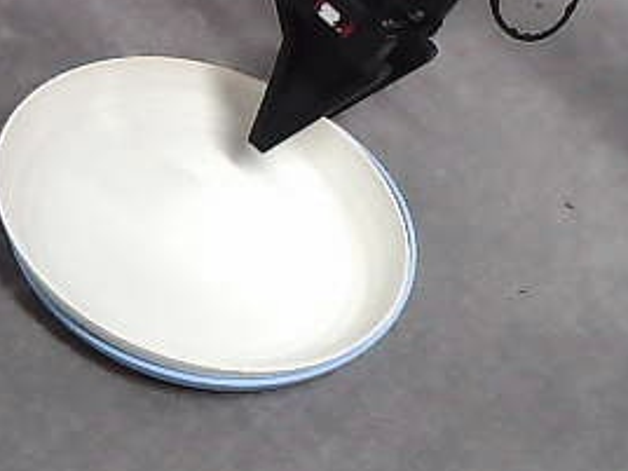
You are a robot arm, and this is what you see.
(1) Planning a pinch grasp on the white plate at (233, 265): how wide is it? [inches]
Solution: Probably around 8.0 inches.
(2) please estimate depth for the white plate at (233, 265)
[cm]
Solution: Somewhere near 52.8 centimeters.
